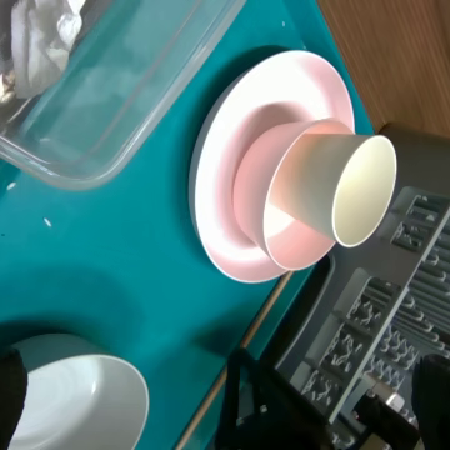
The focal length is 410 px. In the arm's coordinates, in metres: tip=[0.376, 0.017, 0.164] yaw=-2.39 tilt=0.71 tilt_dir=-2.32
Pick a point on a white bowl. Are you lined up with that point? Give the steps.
White bowl: pixel (85, 410)
Spot straight below the gripper: (8, 189)
Error right in the picture ≈ 0.018 m
Error up in the picture ≈ -0.168 m
Picture right, in the arm's axes = (cos(yaw), sin(yaw)) = (cos(-2.39), sin(-2.39)) = (-0.731, -0.683)
Picture up, in the arm's axes = (-sin(yaw), cos(yaw)) = (0.683, -0.731)
Move = error right * picture right + error up * picture up = 0.018 * (-0.731, -0.683) + (-0.168) * (0.683, -0.731) = (-0.128, 0.111) m
New position = tip + move = (0.376, 0.017) + (-0.128, 0.111) = (0.248, 0.128) m
Length of the move = sqrt((-0.128)^2 + 0.111^2) = 0.169 m
Lined up (within 0.02 m)? 0.169 >= 0.02, so no
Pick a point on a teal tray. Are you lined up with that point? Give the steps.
Teal tray: pixel (90, 279)
Spot straight below the gripper: (8, 189)
Error right in the picture ≈ 0.038 m
Error up in the picture ≈ -0.071 m
Picture right, in the arm's axes = (cos(yaw), sin(yaw)) = (cos(-2.39), sin(-2.39)) = (-0.731, -0.683)
Picture up, in the arm's axes = (-sin(yaw), cos(yaw)) = (0.683, -0.731)
Move = error right * picture right + error up * picture up = 0.038 * (-0.731, -0.683) + (-0.071) * (0.683, -0.731) = (-0.076, 0.026) m
New position = tip + move = (0.376, 0.017) + (-0.076, 0.026) = (0.300, 0.043) m
Length of the move = sqrt((-0.076)^2 + 0.026^2) = 0.080 m
Lined up (within 0.02 m)? 0.080 >= 0.02, so no
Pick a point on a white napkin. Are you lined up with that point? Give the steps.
White napkin: pixel (46, 19)
Spot straight below the gripper: (8, 189)
Error right in the picture ≈ 0.019 m
Error up in the picture ≈ 0.079 m
Picture right, in the arm's axes = (cos(yaw), sin(yaw)) = (cos(-2.39), sin(-2.39)) = (-0.731, -0.683)
Picture up, in the arm's axes = (-sin(yaw), cos(yaw)) = (0.683, -0.731)
Move = error right * picture right + error up * picture up = 0.019 * (-0.731, -0.683) + 0.079 * (0.683, -0.731) = (0.040, -0.071) m
New position = tip + move = (0.376, 0.017) + (0.040, -0.071) = (0.416, -0.054) m
Length of the move = sqrt(0.040^2 + (-0.071)^2) = 0.081 m
Lined up (within 0.02 m)? 0.081 >= 0.02, so no
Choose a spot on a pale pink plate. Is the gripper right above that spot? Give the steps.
Pale pink plate: pixel (290, 89)
Spot straight below the gripper: (8, 189)
Error right in the picture ≈ 0.205 m
Error up in the picture ≈ 0.040 m
Picture right, in the arm's axes = (cos(yaw), sin(yaw)) = (cos(-2.39), sin(-2.39)) = (-0.731, -0.683)
Picture up, in the arm's axes = (-sin(yaw), cos(yaw)) = (0.683, -0.731)
Move = error right * picture right + error up * picture up = 0.205 * (-0.731, -0.683) + 0.040 * (0.683, -0.731) = (-0.123, -0.169) m
New position = tip + move = (0.376, 0.017) + (-0.123, -0.169) = (0.253, -0.152) m
Length of the move = sqrt((-0.123)^2 + (-0.169)^2) = 0.209 m
Lined up (within 0.02 m)? 0.209 >= 0.02, so no
